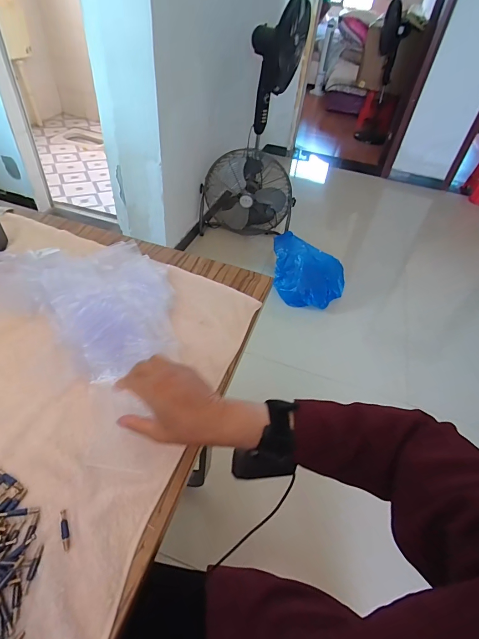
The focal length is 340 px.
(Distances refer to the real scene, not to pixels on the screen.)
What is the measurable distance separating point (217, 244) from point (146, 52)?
1.15 metres

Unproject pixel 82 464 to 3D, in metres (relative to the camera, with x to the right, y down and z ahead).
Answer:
(-0.185, 0.170, 0.404)

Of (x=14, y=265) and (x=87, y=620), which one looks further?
(x=14, y=265)

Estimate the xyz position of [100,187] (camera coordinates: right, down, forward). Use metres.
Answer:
(-1.010, -0.961, 2.496)

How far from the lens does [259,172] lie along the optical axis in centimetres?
189.8

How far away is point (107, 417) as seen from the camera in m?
0.44

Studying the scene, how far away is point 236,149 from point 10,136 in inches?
47.06

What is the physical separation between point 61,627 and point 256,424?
0.24 m

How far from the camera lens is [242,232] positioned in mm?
2185

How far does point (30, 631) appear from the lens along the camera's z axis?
1.002 ft

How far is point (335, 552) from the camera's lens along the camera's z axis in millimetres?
1135

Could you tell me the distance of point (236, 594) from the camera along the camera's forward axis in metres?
0.50

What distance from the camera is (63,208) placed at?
2184 millimetres

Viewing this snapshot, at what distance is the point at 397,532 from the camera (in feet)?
1.07

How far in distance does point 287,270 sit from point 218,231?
679 mm

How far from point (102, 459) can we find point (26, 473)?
0.08m

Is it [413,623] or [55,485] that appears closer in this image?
[413,623]

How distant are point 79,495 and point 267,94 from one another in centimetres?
199.0

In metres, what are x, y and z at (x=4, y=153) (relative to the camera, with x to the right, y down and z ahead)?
(-1.291, -0.910, 1.890)

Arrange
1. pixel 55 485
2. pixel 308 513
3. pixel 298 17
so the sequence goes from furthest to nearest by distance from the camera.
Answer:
pixel 298 17 → pixel 308 513 → pixel 55 485

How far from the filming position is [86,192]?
2429 millimetres

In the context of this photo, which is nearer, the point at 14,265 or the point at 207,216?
the point at 14,265

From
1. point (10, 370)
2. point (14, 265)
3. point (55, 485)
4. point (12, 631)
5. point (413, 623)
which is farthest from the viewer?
point (14, 265)
